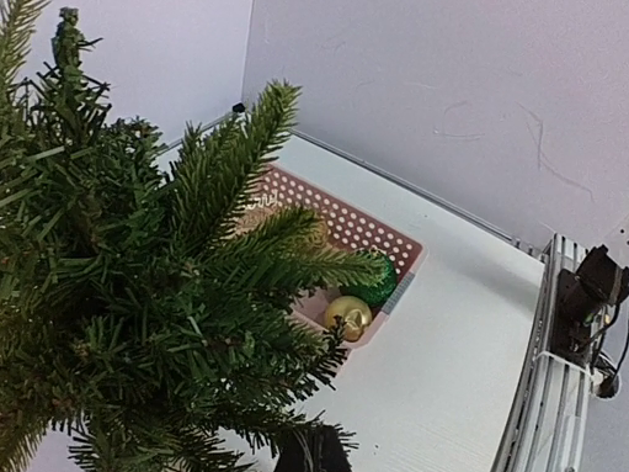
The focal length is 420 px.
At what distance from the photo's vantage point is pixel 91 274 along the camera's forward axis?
0.131 m

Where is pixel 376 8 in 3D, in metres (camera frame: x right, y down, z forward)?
(0.110, -0.408, 0.671)

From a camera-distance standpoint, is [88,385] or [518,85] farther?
[518,85]

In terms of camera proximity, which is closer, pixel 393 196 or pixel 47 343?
pixel 47 343

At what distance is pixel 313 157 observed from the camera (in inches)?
32.16

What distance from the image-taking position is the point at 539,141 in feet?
2.154

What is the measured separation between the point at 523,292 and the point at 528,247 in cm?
16.7

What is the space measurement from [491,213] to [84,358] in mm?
794

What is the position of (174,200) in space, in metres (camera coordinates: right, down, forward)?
(-0.068, -0.017, 0.194)

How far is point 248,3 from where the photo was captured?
768 mm

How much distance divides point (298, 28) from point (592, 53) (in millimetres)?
550

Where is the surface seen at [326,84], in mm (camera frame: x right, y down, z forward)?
(25, -305, 808)

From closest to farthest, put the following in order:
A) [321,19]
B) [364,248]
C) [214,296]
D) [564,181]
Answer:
1. [214,296]
2. [364,248]
3. [564,181]
4. [321,19]

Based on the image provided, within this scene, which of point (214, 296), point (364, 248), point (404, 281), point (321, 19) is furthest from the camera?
point (321, 19)

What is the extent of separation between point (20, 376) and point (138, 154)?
90 mm

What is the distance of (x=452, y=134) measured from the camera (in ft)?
2.416

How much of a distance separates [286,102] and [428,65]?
1.962 feet

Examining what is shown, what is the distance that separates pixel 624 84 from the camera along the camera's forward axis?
1.714 ft

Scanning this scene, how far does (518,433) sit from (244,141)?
0.486 metres

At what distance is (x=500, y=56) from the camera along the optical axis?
61.4 centimetres

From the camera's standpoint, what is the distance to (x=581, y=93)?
0.573m

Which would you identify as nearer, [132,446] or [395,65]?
[132,446]

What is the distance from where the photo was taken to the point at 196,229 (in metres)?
0.194
